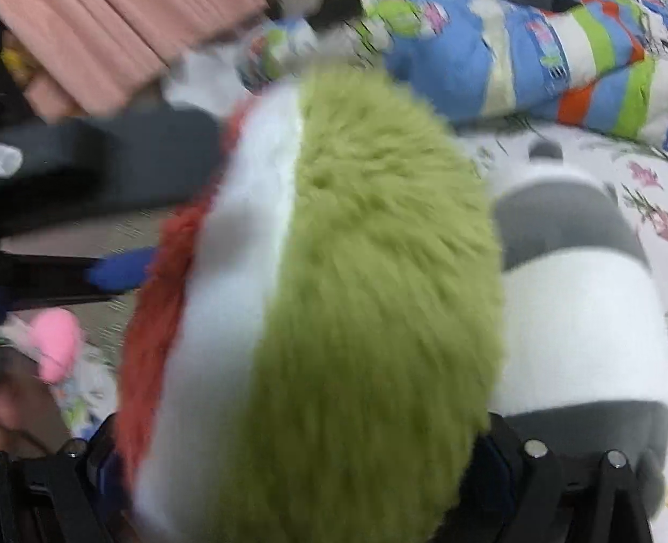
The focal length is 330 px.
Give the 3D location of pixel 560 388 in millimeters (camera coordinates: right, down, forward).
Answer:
(78, 38, 87)

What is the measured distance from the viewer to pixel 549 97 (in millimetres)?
390

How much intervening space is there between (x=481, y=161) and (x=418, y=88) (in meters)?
0.152

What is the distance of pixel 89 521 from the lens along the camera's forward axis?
3.8 cm

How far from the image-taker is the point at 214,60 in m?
0.843

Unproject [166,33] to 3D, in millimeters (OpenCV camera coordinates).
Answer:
(-440, -667, 642)

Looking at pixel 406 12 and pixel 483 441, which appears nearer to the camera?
pixel 483 441

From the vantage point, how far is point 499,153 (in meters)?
0.455

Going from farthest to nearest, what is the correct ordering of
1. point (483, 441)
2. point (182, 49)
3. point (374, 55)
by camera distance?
1. point (182, 49)
2. point (374, 55)
3. point (483, 441)

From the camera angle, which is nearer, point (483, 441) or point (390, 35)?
point (483, 441)

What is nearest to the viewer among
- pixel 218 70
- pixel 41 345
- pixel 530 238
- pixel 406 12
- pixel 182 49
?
pixel 530 238

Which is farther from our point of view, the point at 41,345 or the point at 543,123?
the point at 41,345

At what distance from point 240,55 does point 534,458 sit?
814mm

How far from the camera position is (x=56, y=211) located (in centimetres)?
3.8

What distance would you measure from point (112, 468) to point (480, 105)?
56.0 cm

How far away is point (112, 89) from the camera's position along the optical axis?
58.5cm

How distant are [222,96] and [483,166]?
75.7cm

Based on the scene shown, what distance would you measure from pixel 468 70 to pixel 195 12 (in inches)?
32.33

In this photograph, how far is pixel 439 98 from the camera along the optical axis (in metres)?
0.452

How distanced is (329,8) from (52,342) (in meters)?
0.924

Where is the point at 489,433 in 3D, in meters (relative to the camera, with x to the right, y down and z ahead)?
(0.046, 0.046, 0.080)

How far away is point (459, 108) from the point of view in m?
0.450

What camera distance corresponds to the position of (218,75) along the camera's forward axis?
2.783ft
